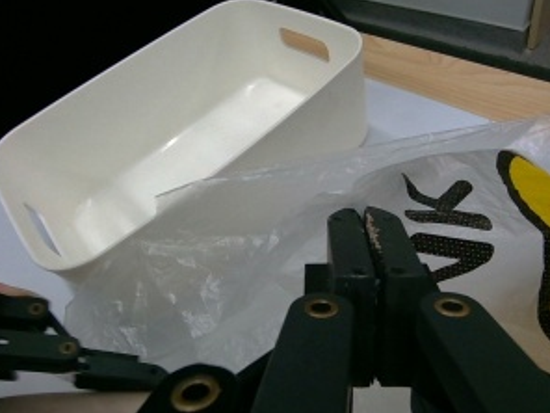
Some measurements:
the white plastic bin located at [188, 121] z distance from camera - 45.1 cm
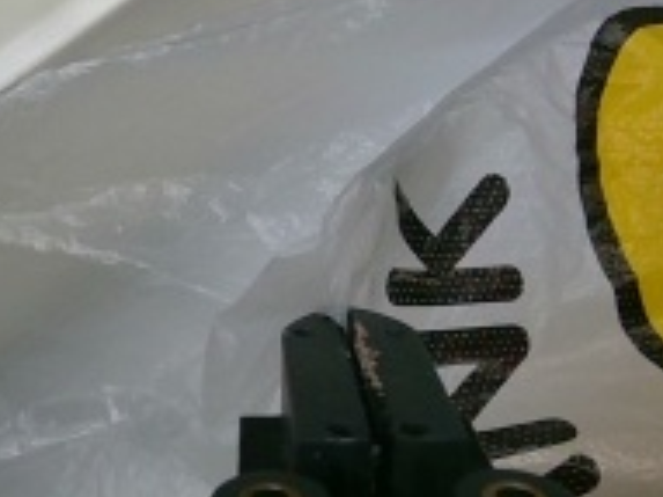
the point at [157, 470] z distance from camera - 22.7 cm
